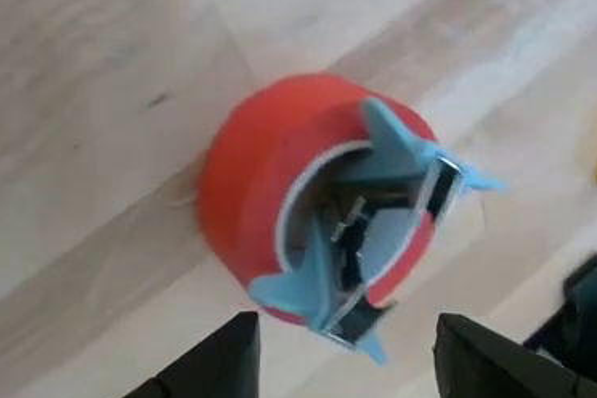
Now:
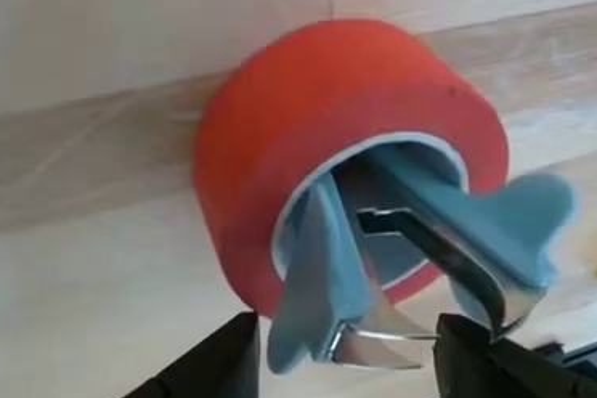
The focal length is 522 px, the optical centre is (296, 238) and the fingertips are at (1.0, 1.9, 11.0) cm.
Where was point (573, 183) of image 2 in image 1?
[523, 117]
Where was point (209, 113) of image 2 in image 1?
[201, 190]
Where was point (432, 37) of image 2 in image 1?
[337, 66]
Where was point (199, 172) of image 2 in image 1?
[211, 234]
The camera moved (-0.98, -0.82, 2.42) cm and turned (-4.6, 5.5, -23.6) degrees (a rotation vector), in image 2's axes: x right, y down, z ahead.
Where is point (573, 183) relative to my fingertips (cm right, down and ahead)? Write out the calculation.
Same point in image 1: (523, 117)
Lens distortion: small
Without the rotation = (523, 117) rotated by (4.6, -5.5, 23.6) degrees = (506, 168)
Disparity in x = 506 − 573 = -67 px
Pixels from centre = 506 − 296 = 210 px
Depth = (focal length × move right − pixels from centre × move ahead) / disparity = (522 × (-0.98) − 210 × 2.42) / (-67) = (-511.56 − 508.2) / (-67) = -1019.76 / (-67) = 15.2 cm
Right of the camera = (x − centre x) × depth / focal length = (573 − 296) × 15.2 / 522 = 8.1 cm
Down from the camera = (y − centre y) × depth / focal length = (183 − 238) × 15.2 / 522 = -1.6 cm
Offset = (right, down, depth) − fingertips = (8.1, -1.6, 15.2) − (1.0, 1.9, 11.0) = (7.1, -3.5, 4.2) cm
Would the fingertips close on that exact spot? no
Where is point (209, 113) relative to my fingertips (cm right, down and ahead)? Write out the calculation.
Same point in image 1: (201, 190)
Lens distortion: small
Without the rotation = (201, 190) rotated by (4.6, -5.5, 23.6) degrees = (185, 101)
Disparity in x = 185 − 209 = -24 px
Pixels from centre = 185 − 296 = -111 px
Depth = (focal length × move right − pixels from centre × move ahead) / disparity = (522 × (-0.98) − (-111) × 2.42) / (-24) = (-511.56 − (-268.62)) / (-24) = -242.94 / (-24) = 10.1 cm
Right of the camera = (x − centre x) × depth / focal length = (209 − 296) × 10.1 / 522 = -1.7 cm
Down from the camera = (y − centre y) × depth / focal length = (113 − 238) × 10.1 / 522 = -2.4 cm
Offset = (right, down, depth) − fingertips = (-1.7, -2.4, 10.1) − (1.0, 1.9, 11.0) = (-2.7, -4.3, -0.9) cm
Would the fingertips close on that exact spot? no
